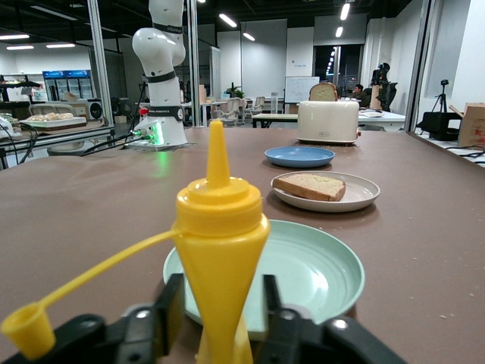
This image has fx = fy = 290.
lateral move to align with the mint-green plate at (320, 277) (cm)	9 right
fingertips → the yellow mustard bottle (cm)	7
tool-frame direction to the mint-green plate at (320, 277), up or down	down
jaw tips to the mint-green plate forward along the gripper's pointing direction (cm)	14
